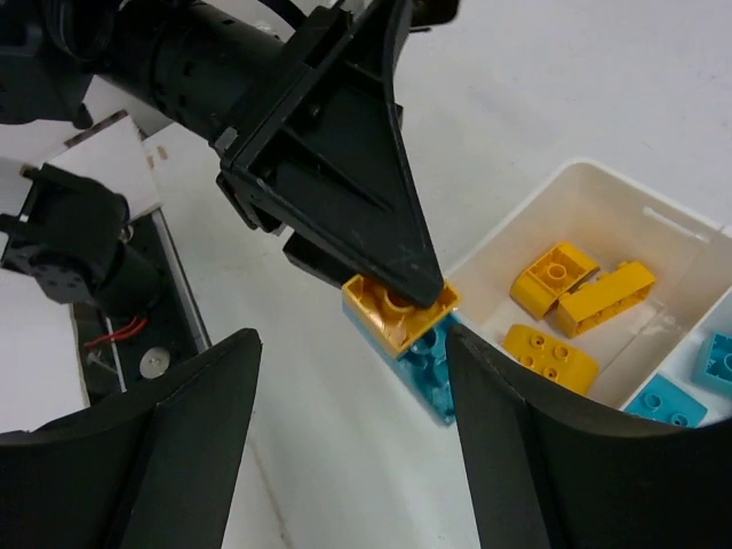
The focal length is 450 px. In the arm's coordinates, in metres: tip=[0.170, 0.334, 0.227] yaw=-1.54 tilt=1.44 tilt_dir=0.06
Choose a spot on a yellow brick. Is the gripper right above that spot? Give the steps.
Yellow brick: pixel (534, 349)
Spot straight below the gripper: (428, 454)
Error right in the image ≈ 0.080 m
Error up in the image ≈ 0.054 m
Image right, in the arm's axes = (cos(yaw), sin(yaw)) = (cos(-1.54), sin(-1.54)) = (0.031, -1.000)
Image up, in the arm's axes = (-sin(yaw), cos(yaw)) = (1.000, 0.031)
Move = error right · image right + error up · image up = 0.080 · (0.031, -1.000) + 0.054 · (1.000, 0.031) = (0.056, -0.078) m
Target = tip + move = (0.170, 0.334) + (0.056, -0.078) = (0.226, 0.256) m
Length of the move = √(0.056² + (-0.078)²) = 0.096 m
Lined up (within 0.02 m)? 0.096 ≥ 0.02, so no
